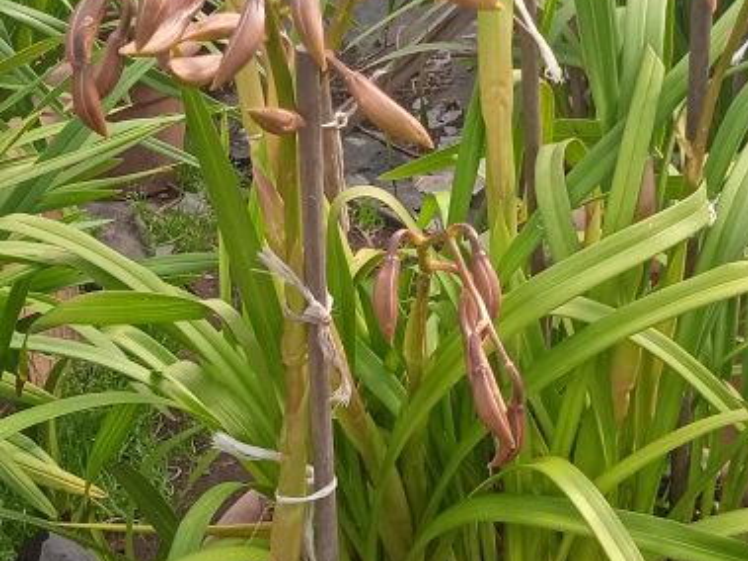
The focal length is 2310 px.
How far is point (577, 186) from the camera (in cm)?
142.5
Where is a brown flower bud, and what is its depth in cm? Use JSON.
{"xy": [488, 398], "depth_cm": 111.2}
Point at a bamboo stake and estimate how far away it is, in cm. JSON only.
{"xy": [324, 396], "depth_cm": 127.1}
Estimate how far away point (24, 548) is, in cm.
197.6
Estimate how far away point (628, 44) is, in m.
1.464
